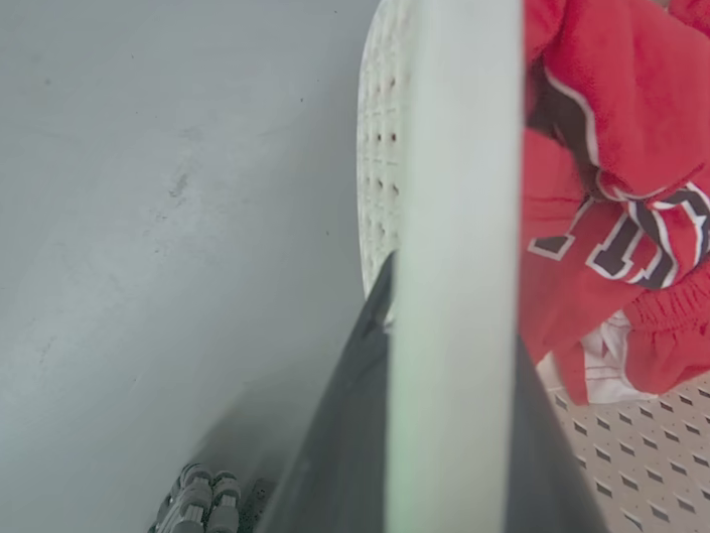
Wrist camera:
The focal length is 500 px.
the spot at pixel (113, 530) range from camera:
439 millimetres
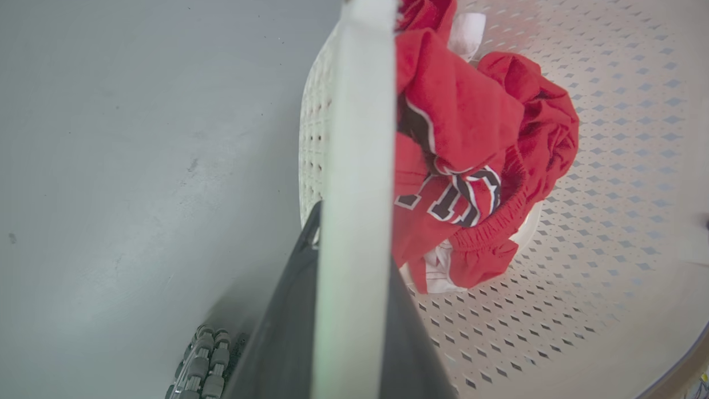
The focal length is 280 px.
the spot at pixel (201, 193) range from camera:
360 millimetres
